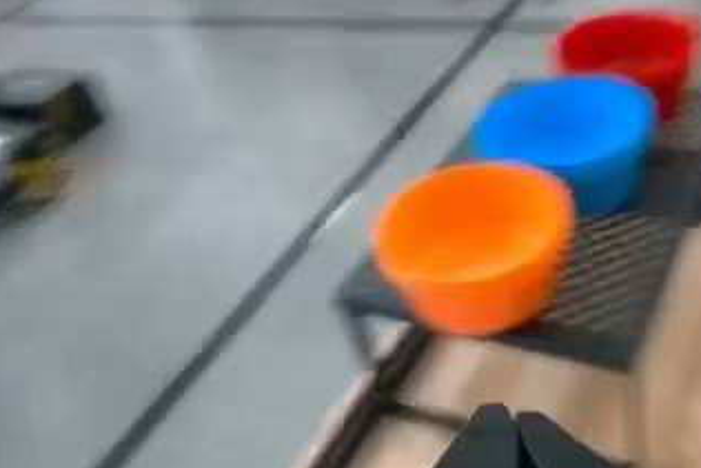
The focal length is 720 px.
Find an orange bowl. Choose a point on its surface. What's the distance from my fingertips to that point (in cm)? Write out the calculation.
Where the fingertips would meet: pixel (523, 440), depth ≈ 11.0 cm
Orange bowl: pixel (478, 222), depth ≈ 50.2 cm
Ahead = object depth − fingertip depth = 50.2 − 11.0 = 39.2 cm
Right of the fingertips ≈ 0.5 cm
Down from the fingertips ≈ -8.3 cm
Total distance = √(ahead² + right² + down²) = √(39.2² + 0.5² + (-8.3)²) = 40.1 cm
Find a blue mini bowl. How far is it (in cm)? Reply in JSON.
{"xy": [571, 127], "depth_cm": 56.0}
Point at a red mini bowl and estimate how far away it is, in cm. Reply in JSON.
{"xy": [639, 45], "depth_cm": 62.7}
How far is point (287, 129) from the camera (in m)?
2.811
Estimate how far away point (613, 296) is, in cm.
45.7
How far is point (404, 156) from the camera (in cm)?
250.5
